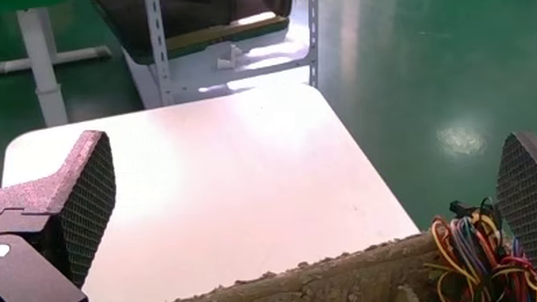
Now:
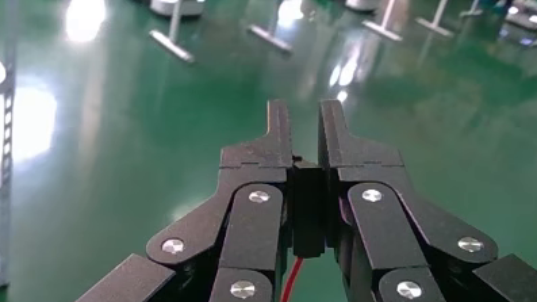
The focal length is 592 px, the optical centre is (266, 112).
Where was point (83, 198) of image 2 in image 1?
[372, 82]
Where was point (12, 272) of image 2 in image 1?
hidden
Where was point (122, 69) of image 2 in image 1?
out of view
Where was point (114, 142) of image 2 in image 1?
[393, 33]
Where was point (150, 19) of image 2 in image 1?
out of view
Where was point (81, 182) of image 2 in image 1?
[368, 68]
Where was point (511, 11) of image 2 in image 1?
out of view
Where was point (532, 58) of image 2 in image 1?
out of view
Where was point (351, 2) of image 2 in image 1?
out of view
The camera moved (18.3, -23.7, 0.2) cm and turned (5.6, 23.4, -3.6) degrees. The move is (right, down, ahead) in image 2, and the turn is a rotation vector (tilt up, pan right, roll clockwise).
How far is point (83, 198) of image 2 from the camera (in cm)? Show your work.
Match in image 1: (372, 82)
Lens distortion: small
With the camera's turn undone = (372, 82) rotated by (-5.6, -23.4, 3.6) degrees = (126, 140)
Parallax in y = 140 - 198 = -58 px
Pixels from centre = 140 - 112 = 28 px
Depth = (focal length * move down - pixels from centre * move ahead) / parallax = (592 * (-23.7) - 28 * 0.2) / (-58) = (-14030.4 - 5.6) / (-58) = -14036 / (-58) = 242.0 cm
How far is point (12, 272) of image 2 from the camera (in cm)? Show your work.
Match in image 1: hidden, so can't triangulate
Estimated depth ≈ 197.8 cm
